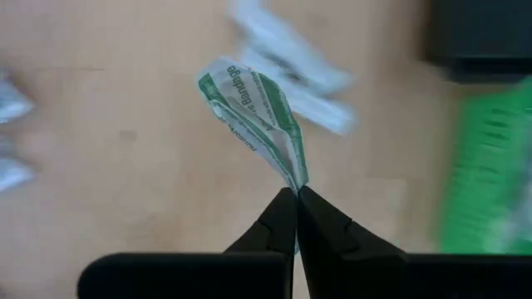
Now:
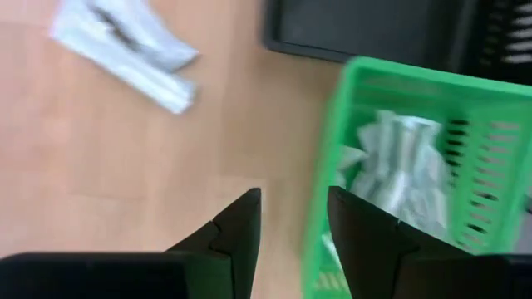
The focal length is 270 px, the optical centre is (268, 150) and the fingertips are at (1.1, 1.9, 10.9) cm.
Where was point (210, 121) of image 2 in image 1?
[362, 136]
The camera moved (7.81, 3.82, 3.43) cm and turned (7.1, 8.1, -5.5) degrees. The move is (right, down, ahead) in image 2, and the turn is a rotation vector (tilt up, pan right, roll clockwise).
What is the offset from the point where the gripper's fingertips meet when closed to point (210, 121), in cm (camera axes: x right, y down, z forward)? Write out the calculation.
Match in image 1: (362, 136)
Lens distortion: small
With the camera's turn undone = (362, 136) rotated by (-7.1, -8.1, 5.5) degrees = (320, 176)
Disparity in x = 320 − 210 = 110 px
Pixels from centre = 320 − 268 = 52 px
Depth = (focal length × move right − pixels from centre × move ahead) ÷ disparity = (270 × 7.81 − 52 × 3.43) ÷ 110 = (2108.7 − 178.36) ÷ 110 = 1930.34 ÷ 110 = 17.5 cm
Right of the camera = (x − centre x) × depth ÷ focal length = (210 − 268) × 17.5 ÷ 270 = -3.8 cm
Down from the camera = (y − centre y) × depth ÷ focal length = (121 − 150) × 17.5 ÷ 270 = -1.9 cm
From the fingertips = (right, down, depth) − fingertips = (-3.8, -1.9, 17.5) − (1.1, 1.9, 10.9) = (-4.9, -3.8, 6.6) cm
If I closed now, would that point be between the fingertips? no
